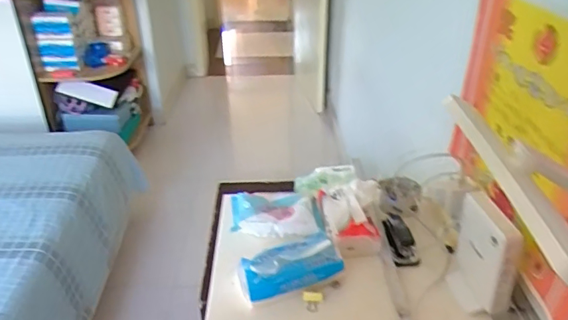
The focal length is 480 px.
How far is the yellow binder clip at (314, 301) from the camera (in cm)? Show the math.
Edges: (302, 298), (323, 298)
Actual size ≈ 3.5 cm
Size in pixels = 323 − 302 = 21 px
Depth = focal length × actual size ÷ size in pixels = 480 × 3.5 ÷ 21 = 80.0 cm
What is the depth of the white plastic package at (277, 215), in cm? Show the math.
Edges: (232, 222), (323, 223)
Actual size ≈ 17.9 cm
Size in pixels = √((323 − 232)² + (223 − 222)²) = 91 px
Depth = focal length × actual size ÷ size in pixels = 480 × 17.9 ÷ 91 = 94.4 cm
